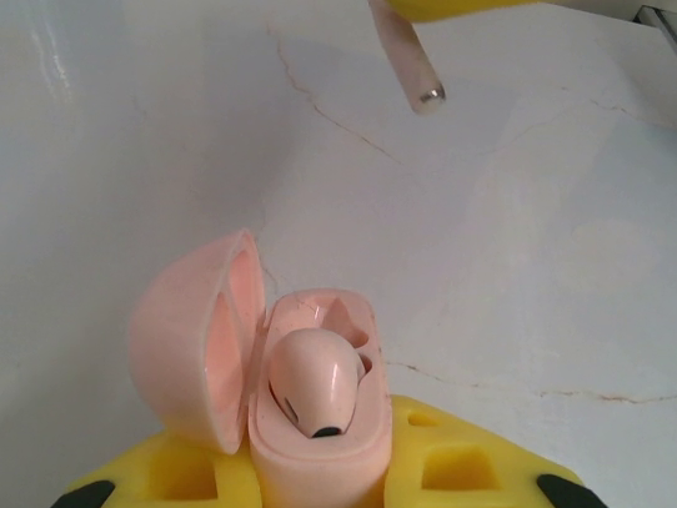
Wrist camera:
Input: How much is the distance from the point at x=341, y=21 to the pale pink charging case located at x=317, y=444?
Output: ~37.1 cm
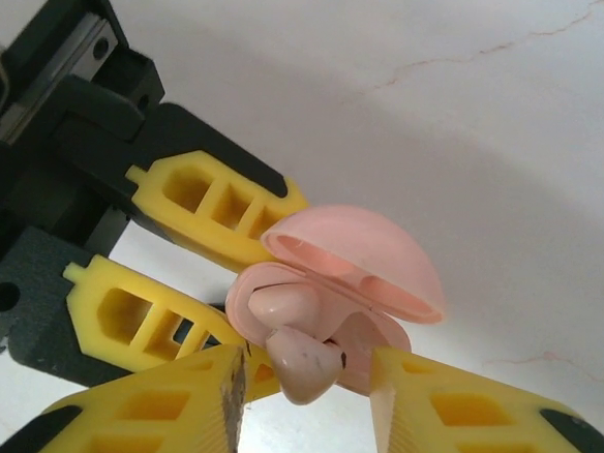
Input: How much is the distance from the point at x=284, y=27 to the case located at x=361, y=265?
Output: ~21.9 cm
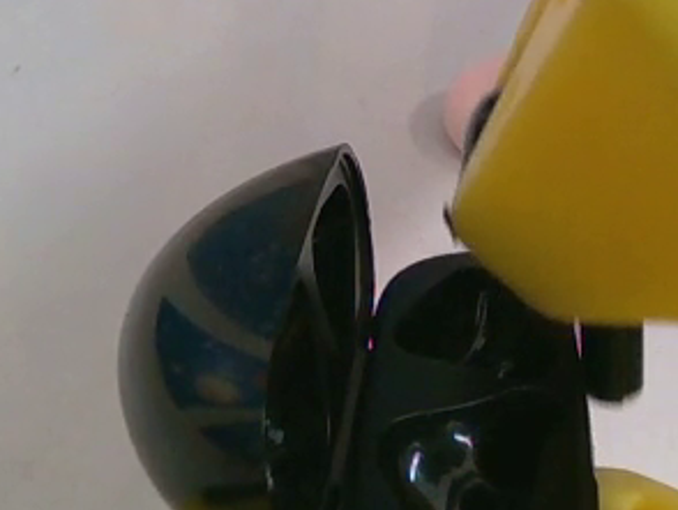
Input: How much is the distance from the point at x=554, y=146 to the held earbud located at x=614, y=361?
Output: ~3.1 cm
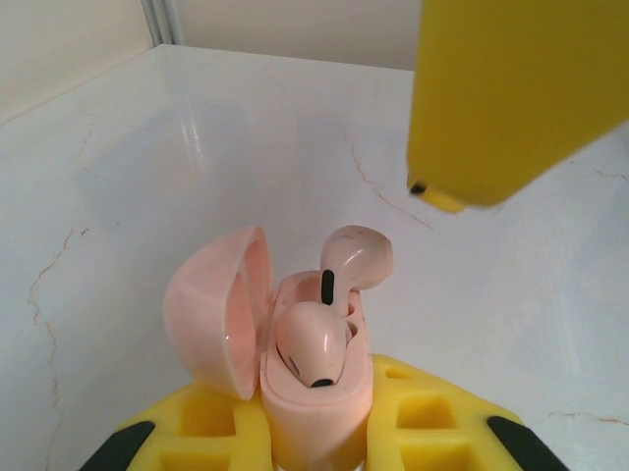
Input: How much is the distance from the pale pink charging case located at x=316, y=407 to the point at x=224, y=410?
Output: ~1.9 cm
